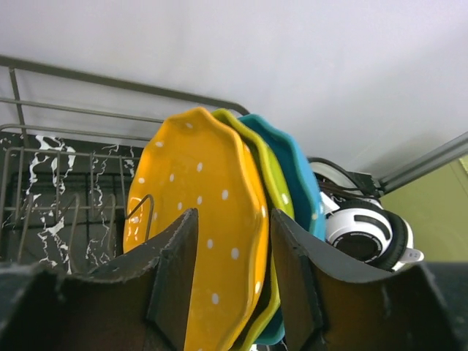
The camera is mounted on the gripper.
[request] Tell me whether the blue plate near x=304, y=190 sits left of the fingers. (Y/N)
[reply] N.
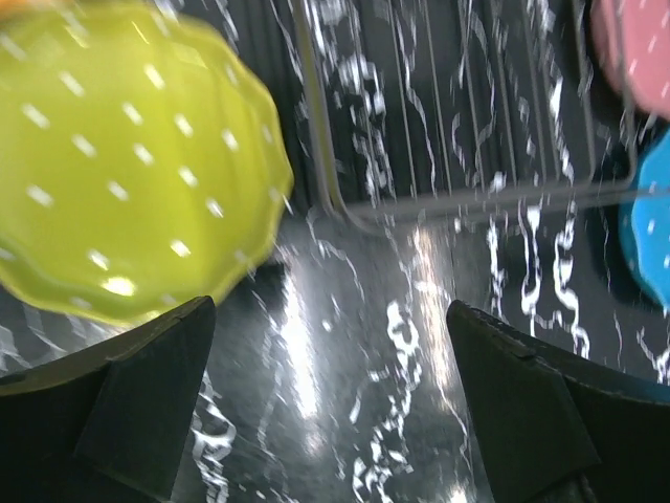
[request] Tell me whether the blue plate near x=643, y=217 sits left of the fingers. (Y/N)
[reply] N.
